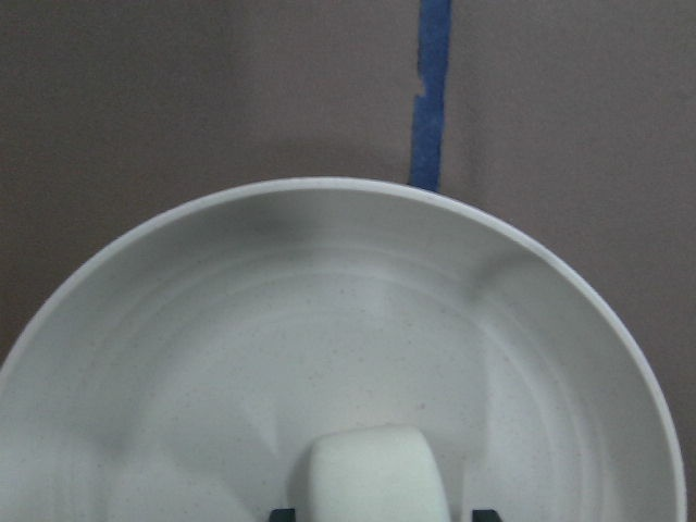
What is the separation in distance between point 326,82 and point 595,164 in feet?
0.287

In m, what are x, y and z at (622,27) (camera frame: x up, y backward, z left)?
(0.073, -0.154, -0.084)

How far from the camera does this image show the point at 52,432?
14.7 cm

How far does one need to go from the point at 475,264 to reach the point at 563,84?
0.064 meters

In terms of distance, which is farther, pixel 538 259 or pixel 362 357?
pixel 362 357

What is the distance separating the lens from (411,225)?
14.1cm

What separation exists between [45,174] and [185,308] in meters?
0.060

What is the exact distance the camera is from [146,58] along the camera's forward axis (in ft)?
0.501

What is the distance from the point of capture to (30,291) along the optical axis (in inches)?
6.22

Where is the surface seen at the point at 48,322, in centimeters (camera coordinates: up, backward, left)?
(-1.5, -13.3, 7.9)

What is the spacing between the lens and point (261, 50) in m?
0.153

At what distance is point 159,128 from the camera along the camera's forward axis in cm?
15.5

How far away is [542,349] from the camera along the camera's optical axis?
15.4cm

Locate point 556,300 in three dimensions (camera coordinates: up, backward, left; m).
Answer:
(-0.010, -0.140, -0.057)

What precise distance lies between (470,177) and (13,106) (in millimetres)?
142

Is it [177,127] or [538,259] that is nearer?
[538,259]

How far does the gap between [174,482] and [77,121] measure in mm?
116

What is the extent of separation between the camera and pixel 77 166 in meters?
0.155

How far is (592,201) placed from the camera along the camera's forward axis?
159 millimetres

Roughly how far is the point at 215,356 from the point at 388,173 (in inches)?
3.08

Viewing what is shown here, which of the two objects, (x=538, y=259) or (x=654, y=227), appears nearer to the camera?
(x=538, y=259)
